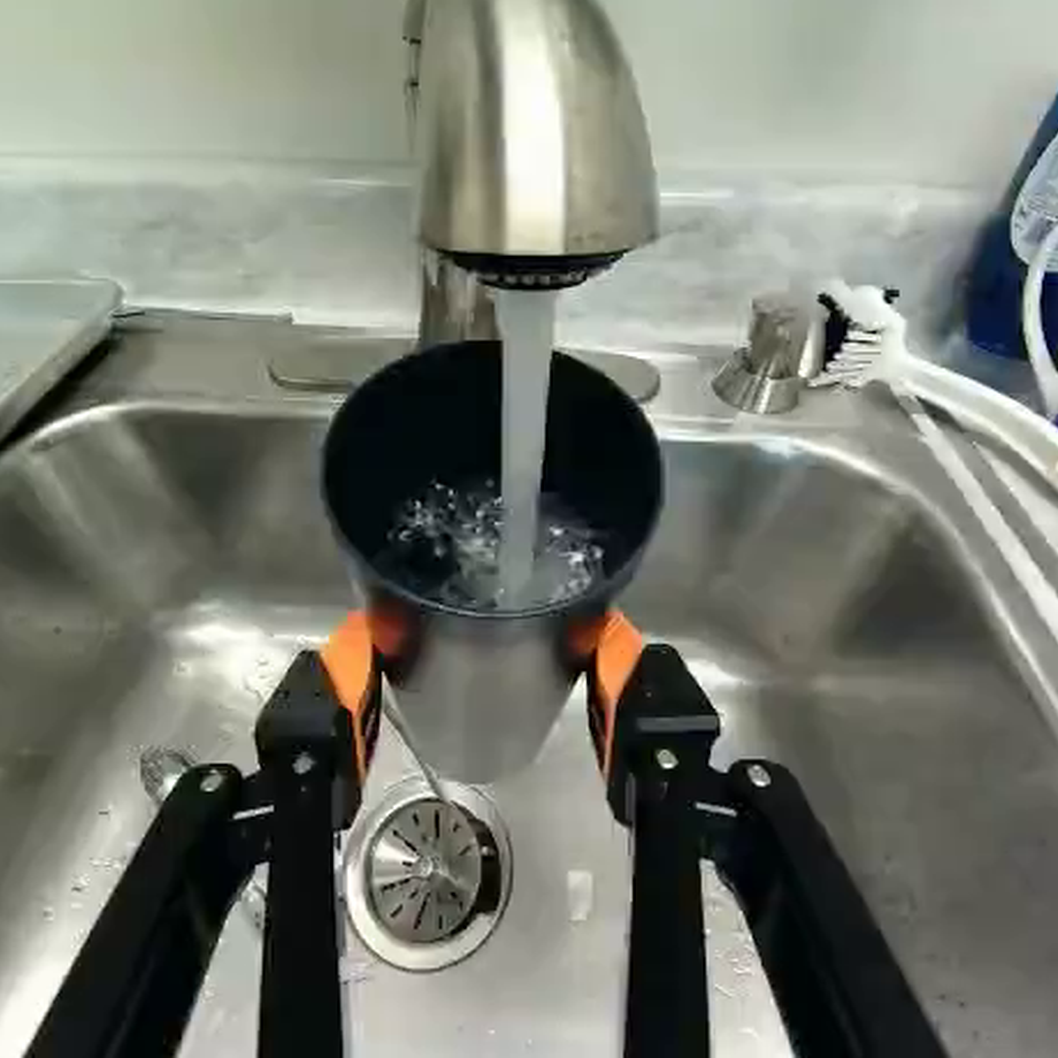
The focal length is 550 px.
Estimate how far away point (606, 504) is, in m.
0.130
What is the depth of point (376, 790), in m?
0.404
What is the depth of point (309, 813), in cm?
11.4
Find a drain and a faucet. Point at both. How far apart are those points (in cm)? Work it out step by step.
Drain: at (428, 863), depth ≈ 37.7 cm
Faucet: at (527, 125), depth ≈ 10.1 cm
Gap across the image ≈ 30.7 cm
Depth gap = 37.7 − 10.1 = 27.6 cm
Distance = √(gap across the image² + depth gap²) = √(30.7² + 27.6²) = 41.3 cm
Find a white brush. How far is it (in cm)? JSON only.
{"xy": [875, 355], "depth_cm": 33.7}
